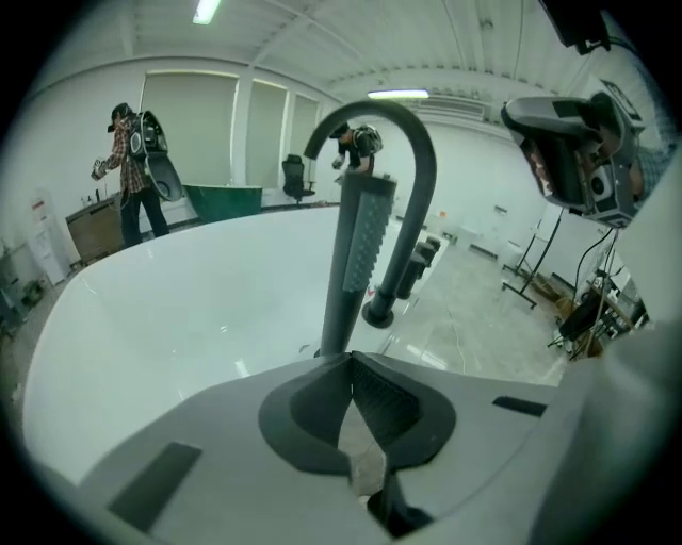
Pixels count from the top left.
lens-to-point (288, 158) distance ... 2.81 m
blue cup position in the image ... no blue cup in view
proximity winner point (270, 168) vs the black arched faucet ... the black arched faucet
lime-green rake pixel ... no lime-green rake visible
